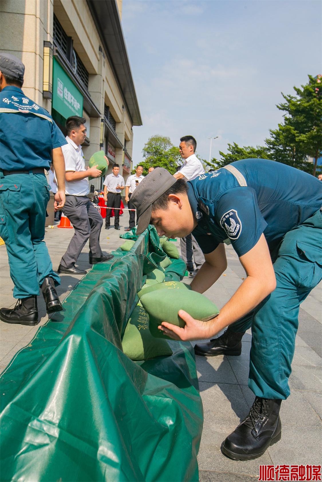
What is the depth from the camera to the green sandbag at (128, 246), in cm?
532.8
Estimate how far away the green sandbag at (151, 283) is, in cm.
369.7
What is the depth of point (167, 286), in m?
2.152
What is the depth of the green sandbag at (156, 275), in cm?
405.1
